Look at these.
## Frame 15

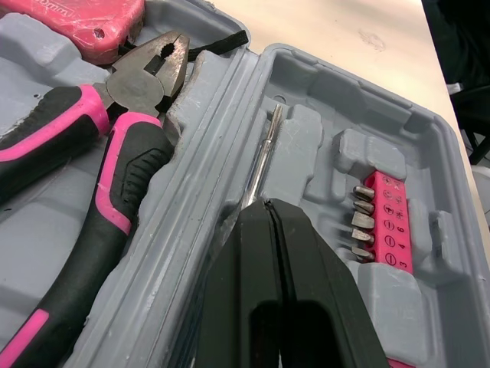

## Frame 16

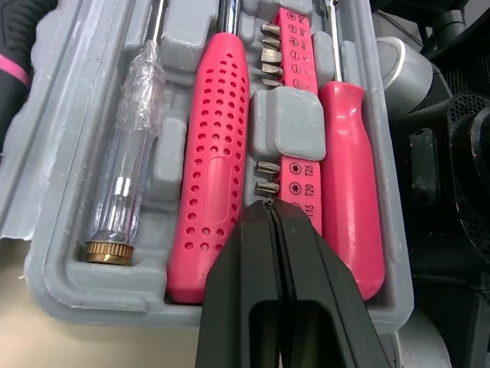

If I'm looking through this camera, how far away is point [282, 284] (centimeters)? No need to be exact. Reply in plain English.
From where the picture was taken, point [282, 284] is about 6 cm away.
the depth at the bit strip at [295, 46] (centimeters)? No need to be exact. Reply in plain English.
The bit strip at [295, 46] appears at a camera distance of 12 cm.
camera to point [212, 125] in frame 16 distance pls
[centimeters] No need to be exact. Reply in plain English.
Measured from the camera, point [212, 125] in frame 16 is 10 cm away.
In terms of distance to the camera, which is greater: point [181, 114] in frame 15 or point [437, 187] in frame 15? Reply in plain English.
Checking point [181, 114] in frame 15 against point [437, 187] in frame 15, the farther from the camera turns out to be point [437, 187] in frame 15.
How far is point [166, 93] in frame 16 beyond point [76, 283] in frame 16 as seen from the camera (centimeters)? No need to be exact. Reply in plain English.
Behind point [76, 283] in frame 16, at a greater camera distance, sits point [166, 93] in frame 16, by 3 cm.
